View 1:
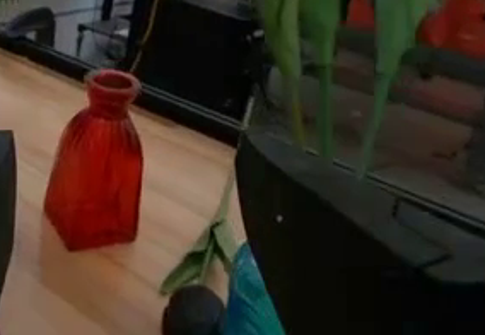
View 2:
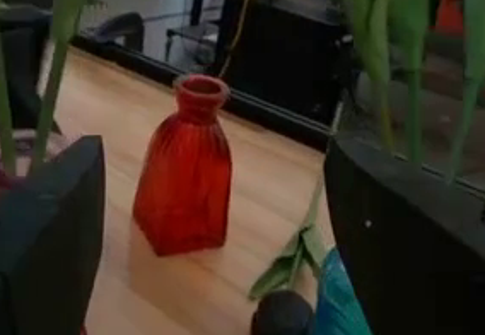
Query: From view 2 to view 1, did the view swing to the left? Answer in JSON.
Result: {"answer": "no"}
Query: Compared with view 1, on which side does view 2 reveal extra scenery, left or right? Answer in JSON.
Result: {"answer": "left"}
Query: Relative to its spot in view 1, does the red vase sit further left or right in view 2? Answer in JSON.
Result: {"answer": "right"}
